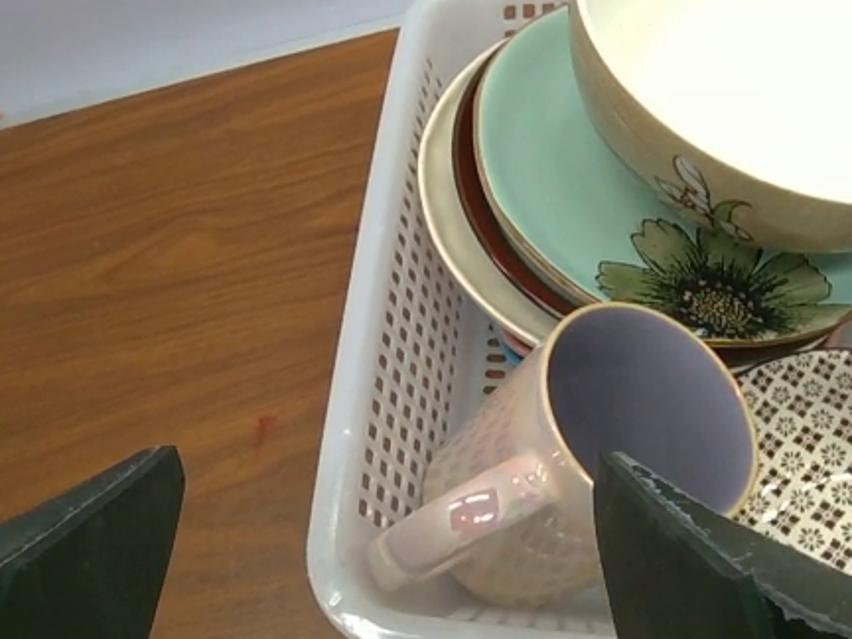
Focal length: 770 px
Prompt: Tell me how far the end effector's fingertips are from the white perforated plastic bin seen at <421, 359>. (in cm) Return JSON.
Response: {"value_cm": 20.9}

Prompt: Distance from the jaw tips to the cream bowl seen at <811, 42> along the approach axis in cm? Return JSON.
Response: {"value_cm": 22.6}

Prompt: Figure out the distance from the fingertips to the pale green flowered plate seen at <592, 229>. (in cm) Return JSON.
Response: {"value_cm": 21.3}

Prompt: Straight-line distance, gripper fingertips to the mug seen at <622, 379> in cm? Return JSON.
Response: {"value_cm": 16.2}

Prompt: right shift needed to reach the cream bowl seen at <811, 42>? Return JSON.
Response: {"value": true}

